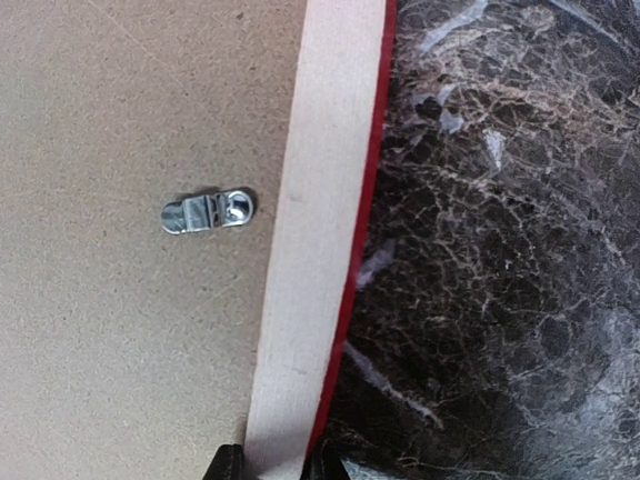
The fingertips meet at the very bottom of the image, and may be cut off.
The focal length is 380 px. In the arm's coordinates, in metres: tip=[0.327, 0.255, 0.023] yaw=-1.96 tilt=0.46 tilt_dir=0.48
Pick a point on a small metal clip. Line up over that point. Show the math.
Small metal clip: at (229, 208)
Spot straight below the gripper: (275, 460)
Offset right in the picture ≈ -0.012 m
Offset up in the picture ≈ 0.065 m
Picture right, in the arm's axes = (cos(yaw), sin(yaw)) = (cos(-1.96), sin(-1.96)) = (-0.379, -0.925)
Picture up, in the arm's axes = (-sin(yaw), cos(yaw)) = (0.925, -0.379)
Move = offset right × picture right + offset up × picture up = -0.012 × (-0.379, -0.925) + 0.065 × (0.925, -0.379) = (0.065, -0.014) m
New position = tip + move = (0.327, 0.255) + (0.065, -0.014) = (0.392, 0.241) m
Distance to move = √(0.065² + (-0.014)²) = 0.066 m
Lined up already (within 0.02 m)? 0.066 ≥ 0.02, so no
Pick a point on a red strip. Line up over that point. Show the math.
Red strip: at (347, 289)
Spot straight below the gripper: (275, 460)
Offset right in the picture ≈ 0.017 m
Offset up in the picture ≈ 0.049 m
Picture right, in the arm's axes = (cos(yaw), sin(yaw)) = (cos(-1.96), sin(-1.96)) = (-0.379, -0.925)
Picture up, in the arm's axes = (-sin(yaw), cos(yaw)) = (0.925, -0.379)
Move = offset right × picture right + offset up × picture up = 0.017 × (-0.379, -0.925) + 0.049 × (0.925, -0.379) = (0.039, -0.034) m
New position = tip + move = (0.327, 0.255) + (0.039, -0.034) = (0.366, 0.221) m
Distance to move = √(0.039² + (-0.034)²) = 0.052 m
Lined up already (within 0.02 m)? 0.052 ≥ 0.02, so no
